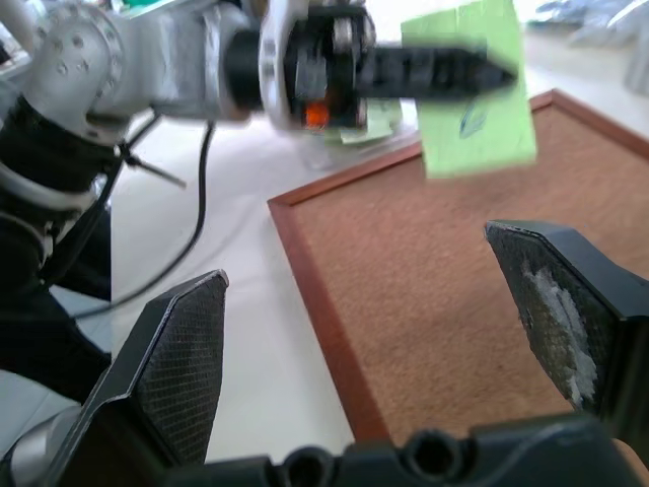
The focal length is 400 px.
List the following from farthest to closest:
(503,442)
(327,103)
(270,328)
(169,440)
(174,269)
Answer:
(174,269) > (270,328) > (327,103) > (169,440) > (503,442)

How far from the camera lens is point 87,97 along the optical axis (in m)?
0.213

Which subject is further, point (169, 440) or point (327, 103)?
point (327, 103)

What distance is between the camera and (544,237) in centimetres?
7.6

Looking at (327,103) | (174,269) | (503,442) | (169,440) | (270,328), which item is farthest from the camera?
(174,269)

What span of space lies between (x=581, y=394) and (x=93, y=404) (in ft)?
0.263

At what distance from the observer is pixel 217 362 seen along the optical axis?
0.094 meters

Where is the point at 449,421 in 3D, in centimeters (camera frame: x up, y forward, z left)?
(-9.3, 20.9, -6.8)

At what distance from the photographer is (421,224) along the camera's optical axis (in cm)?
30.4

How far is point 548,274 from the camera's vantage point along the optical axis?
7.5 centimetres

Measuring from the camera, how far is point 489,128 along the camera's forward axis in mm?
205

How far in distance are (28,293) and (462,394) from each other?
30.4 centimetres

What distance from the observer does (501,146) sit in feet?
0.675

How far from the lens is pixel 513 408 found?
8.23 inches

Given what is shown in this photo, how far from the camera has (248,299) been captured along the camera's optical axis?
287mm

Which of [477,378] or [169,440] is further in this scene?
[477,378]

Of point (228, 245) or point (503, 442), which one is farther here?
point (228, 245)

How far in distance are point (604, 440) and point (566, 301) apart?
0.033 m

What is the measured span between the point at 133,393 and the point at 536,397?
0.217m

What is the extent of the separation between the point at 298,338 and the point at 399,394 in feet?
0.240

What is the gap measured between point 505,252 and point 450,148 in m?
0.134

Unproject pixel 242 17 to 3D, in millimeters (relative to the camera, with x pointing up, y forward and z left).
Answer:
(122, 213, 42)

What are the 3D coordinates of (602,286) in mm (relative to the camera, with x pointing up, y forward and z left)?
(-7, 63, -45)
